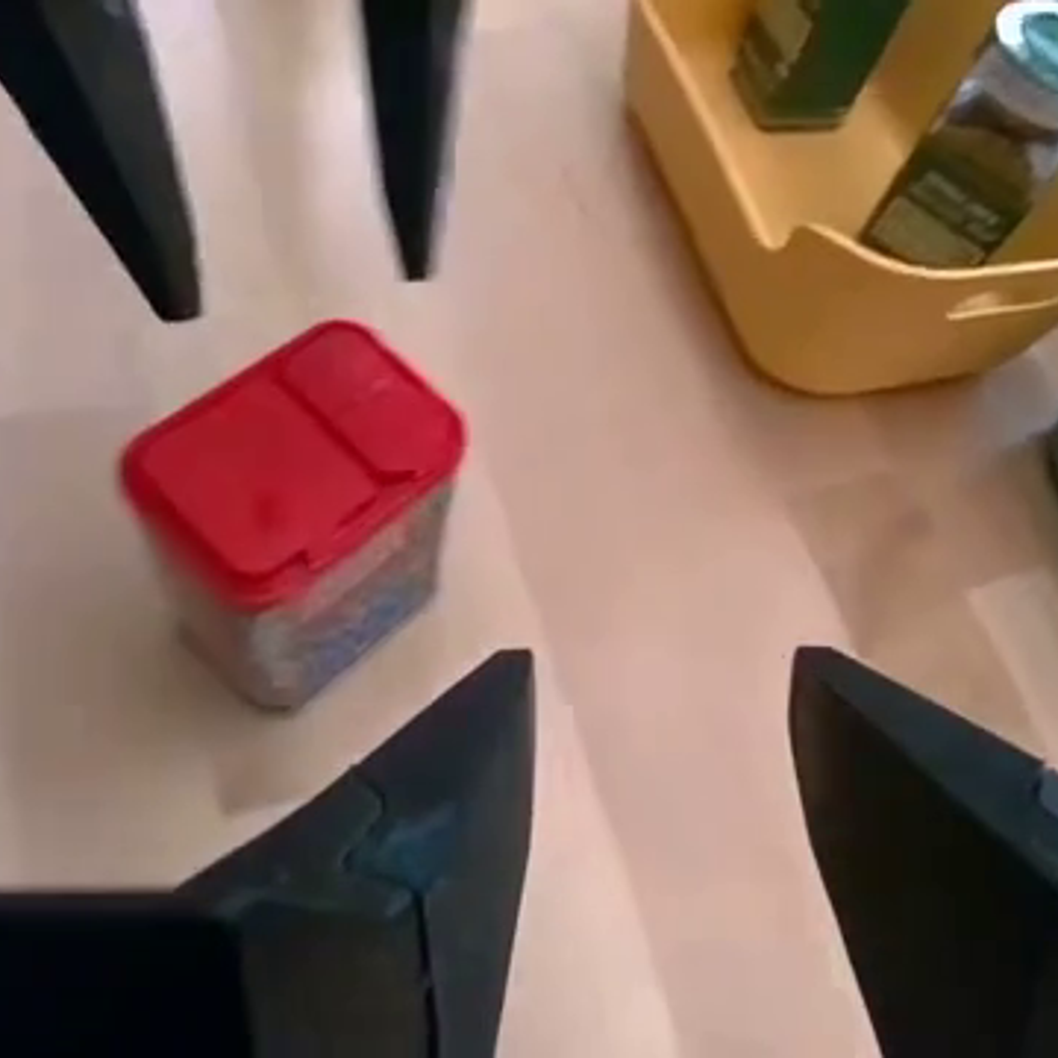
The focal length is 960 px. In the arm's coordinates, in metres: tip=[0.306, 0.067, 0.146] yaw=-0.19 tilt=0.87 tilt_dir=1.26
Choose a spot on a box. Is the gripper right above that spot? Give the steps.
Box: at (289, 480)
Going straight down, the gripper lands at: (512, 894)
Error right in the image ≈ -0.057 m
Error up in the image ≈ 0.067 m
Image right, in the arm's axes = (cos(yaw), sin(yaw)) = (cos(-0.19), sin(-0.19)) = (0.982, -0.189)
Image up, in the arm's axes = (-sin(yaw), cos(yaw)) = (0.189, 0.982)
Move = error right × image right + error up × image up = -0.057 × (0.982, -0.189) + 0.067 × (0.189, 0.982) = (-0.043, 0.077) m
Goal = tip + move = (0.306, 0.067) + (-0.043, 0.077) = (0.263, 0.144) m
Distance to move = √((-0.043)² + 0.077²) = 0.088 m
Lined up (within 0.02 m)? 0.088 ≥ 0.02, so no
